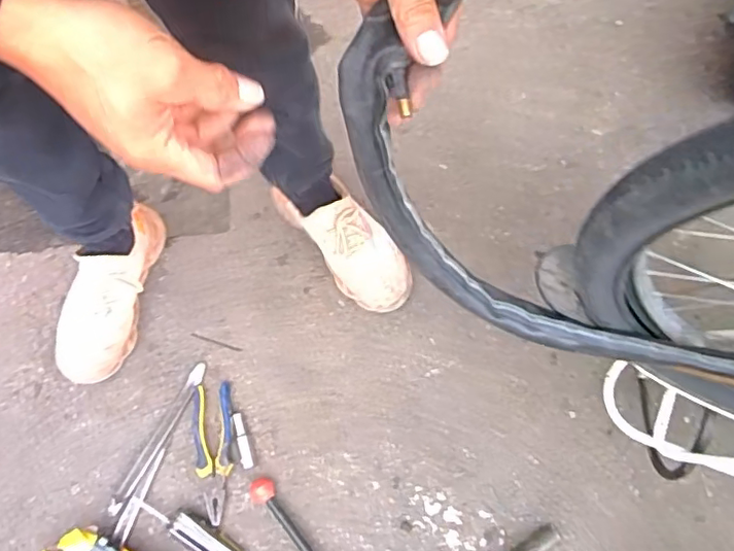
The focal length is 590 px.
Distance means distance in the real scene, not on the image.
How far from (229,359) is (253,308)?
8.9cm

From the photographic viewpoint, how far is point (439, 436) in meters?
0.843

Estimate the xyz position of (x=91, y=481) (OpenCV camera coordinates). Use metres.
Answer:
(-0.386, 0.288, 0.788)

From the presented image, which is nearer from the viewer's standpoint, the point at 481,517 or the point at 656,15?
the point at 481,517

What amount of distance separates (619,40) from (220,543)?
3.636ft

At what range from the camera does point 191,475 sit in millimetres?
797

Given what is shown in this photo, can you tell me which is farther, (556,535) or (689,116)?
(689,116)

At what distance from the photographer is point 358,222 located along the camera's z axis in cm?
88.2

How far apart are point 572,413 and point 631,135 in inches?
19.68

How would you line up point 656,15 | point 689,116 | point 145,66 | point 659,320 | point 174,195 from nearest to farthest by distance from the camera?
point 145,66, point 659,320, point 174,195, point 689,116, point 656,15

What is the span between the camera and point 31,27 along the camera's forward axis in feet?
0.926

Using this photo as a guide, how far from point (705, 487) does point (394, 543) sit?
431mm

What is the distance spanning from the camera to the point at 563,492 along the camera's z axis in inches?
32.29

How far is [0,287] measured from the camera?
0.895 m

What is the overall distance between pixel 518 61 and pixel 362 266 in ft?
1.735

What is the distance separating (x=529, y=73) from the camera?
111.4cm

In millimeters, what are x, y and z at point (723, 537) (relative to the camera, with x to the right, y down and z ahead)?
(469, 347, 805)

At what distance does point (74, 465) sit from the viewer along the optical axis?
0.796 meters

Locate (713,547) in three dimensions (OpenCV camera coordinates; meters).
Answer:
(0.454, 0.359, 0.800)

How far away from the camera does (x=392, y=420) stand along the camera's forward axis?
852mm

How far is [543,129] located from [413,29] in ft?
2.584

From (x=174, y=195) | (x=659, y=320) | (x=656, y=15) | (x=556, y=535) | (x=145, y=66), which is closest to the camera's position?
(x=145, y=66)
